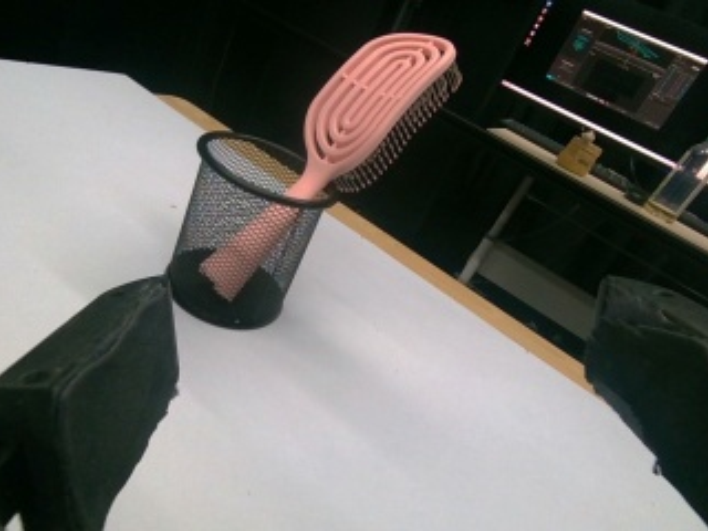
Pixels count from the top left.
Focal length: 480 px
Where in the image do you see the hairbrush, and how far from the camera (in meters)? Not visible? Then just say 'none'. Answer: (379, 94), 0.29 m
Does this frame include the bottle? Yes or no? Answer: yes
